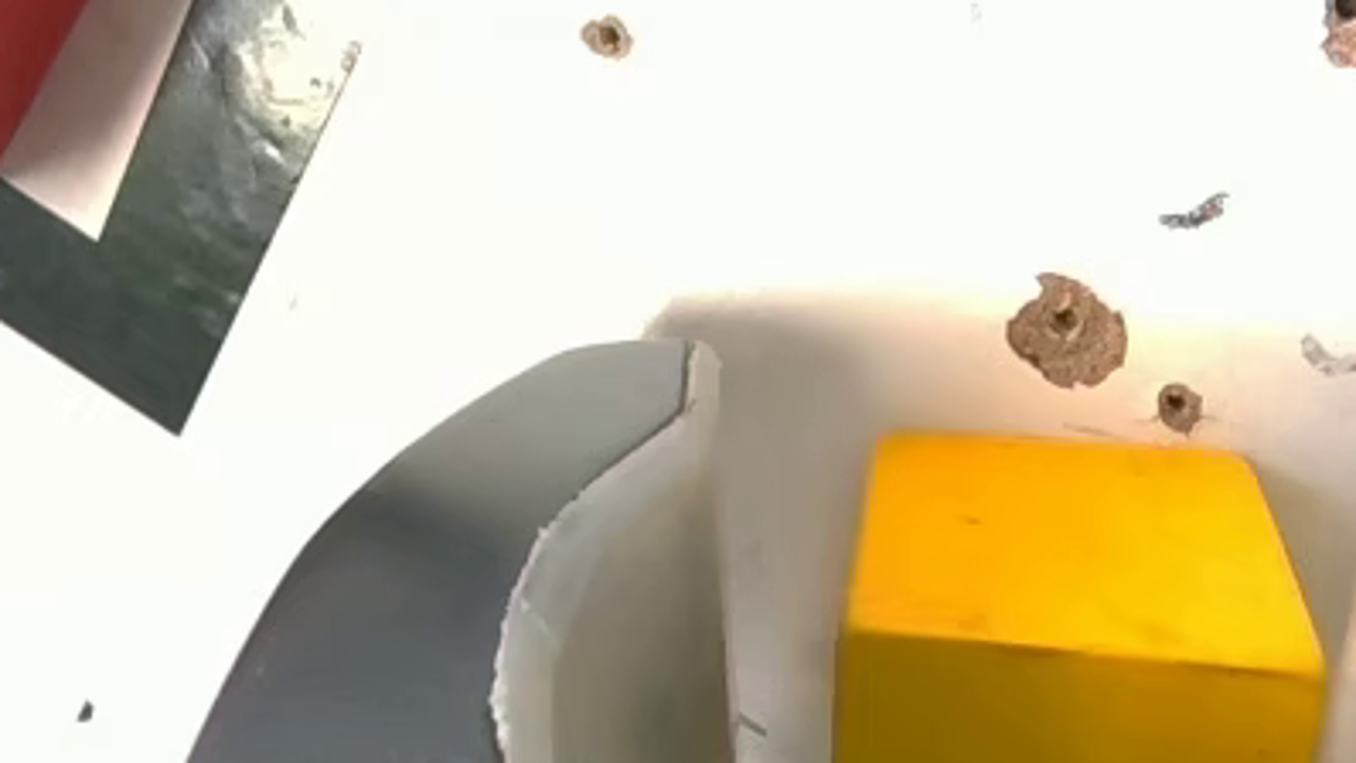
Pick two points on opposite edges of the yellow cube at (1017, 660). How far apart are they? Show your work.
True span ~ 3.9 cm
Opposite edges: (836, 651), (1326, 676)
Span in the image = sqrt((1326 - 836)**2 + (676 - 651)**2) = 491 px
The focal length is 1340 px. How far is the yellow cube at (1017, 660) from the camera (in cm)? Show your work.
Distance = focal length * true span / span in the image = 1340 * 3.9 / 491 = 10.6 cm
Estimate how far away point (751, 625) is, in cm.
16.3
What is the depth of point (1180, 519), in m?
0.127
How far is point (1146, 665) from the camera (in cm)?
10.6
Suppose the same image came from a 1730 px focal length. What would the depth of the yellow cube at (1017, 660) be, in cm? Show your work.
Distance = focal length * true span / span in the image = 1730 * 3.9 / 491 = 13.7 cm
